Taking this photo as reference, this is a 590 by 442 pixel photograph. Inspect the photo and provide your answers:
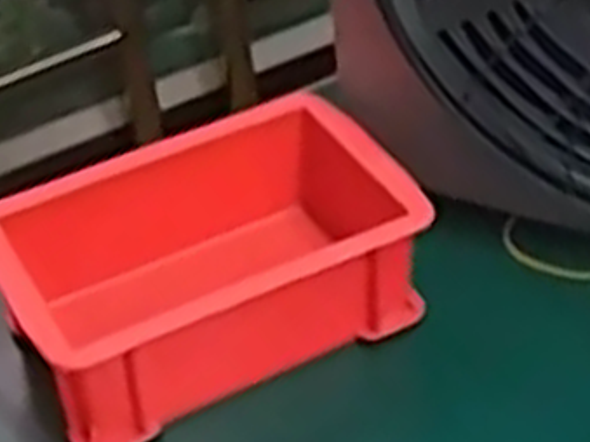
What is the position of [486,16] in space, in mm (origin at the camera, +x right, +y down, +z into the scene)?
(74, -79, 522)

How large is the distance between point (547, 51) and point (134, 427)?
19.9 centimetres

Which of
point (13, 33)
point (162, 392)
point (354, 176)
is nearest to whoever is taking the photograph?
point (162, 392)

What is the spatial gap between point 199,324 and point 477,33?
0.16 m

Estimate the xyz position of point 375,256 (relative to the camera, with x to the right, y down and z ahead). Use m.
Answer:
(0.028, 0.013, 0.484)

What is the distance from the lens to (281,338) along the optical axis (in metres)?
0.49

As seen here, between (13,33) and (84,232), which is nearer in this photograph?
(84,232)

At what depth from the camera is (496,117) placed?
20.53 inches

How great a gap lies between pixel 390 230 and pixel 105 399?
0.12 metres

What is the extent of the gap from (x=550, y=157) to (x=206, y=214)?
141mm

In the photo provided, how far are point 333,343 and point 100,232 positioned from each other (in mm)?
103

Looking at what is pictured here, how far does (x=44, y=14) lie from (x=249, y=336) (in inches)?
46.03

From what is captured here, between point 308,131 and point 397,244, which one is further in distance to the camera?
point 308,131

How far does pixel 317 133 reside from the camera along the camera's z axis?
0.56 metres

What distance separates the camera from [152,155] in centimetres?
53.1

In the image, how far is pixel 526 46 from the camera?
1.603ft

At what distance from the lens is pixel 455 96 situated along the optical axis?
20.17 inches

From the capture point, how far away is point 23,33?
1.59 meters

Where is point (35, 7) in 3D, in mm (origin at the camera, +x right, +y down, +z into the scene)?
(-304, -250, 1574)

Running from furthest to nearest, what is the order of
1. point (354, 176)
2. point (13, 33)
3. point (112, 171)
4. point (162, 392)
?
1. point (13, 33)
2. point (354, 176)
3. point (112, 171)
4. point (162, 392)

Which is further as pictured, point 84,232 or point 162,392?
point 84,232

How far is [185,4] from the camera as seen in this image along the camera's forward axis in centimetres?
163.3

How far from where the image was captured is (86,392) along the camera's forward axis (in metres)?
0.46
